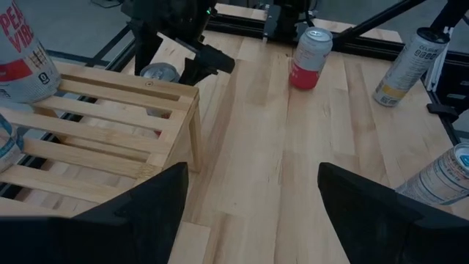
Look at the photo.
Would you say the white can near (x=437, y=186) is less than 700 mm from the gripper's fingertips? (yes/no) -> yes
